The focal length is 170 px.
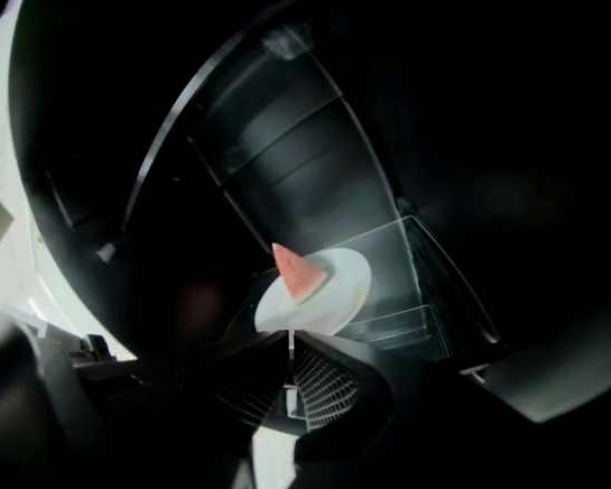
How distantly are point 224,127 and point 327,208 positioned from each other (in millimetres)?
248

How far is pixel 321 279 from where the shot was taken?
8.17 inches

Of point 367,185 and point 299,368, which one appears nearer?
point 299,368

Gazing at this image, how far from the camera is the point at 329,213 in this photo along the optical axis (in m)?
0.321

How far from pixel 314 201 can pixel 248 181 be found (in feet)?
0.445

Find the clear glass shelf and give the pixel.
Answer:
(429,266)

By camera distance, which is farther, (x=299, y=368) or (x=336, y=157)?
(x=336, y=157)

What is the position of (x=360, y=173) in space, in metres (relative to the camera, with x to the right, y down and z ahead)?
(0.095, -0.122, 0.276)

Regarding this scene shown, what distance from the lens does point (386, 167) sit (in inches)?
10.02

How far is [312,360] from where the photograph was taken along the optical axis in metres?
0.082

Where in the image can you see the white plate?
(345,289)

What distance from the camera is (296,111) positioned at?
0.240 m

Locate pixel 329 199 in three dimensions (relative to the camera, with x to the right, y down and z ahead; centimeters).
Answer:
(4.4, -8.4, 30.7)

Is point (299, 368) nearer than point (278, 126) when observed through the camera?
Yes

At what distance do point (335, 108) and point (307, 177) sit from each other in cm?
12.6

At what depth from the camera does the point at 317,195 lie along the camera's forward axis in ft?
1.008

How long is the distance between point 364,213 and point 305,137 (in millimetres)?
172

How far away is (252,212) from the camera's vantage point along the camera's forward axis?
0.343 metres

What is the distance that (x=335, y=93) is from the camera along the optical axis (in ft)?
0.714
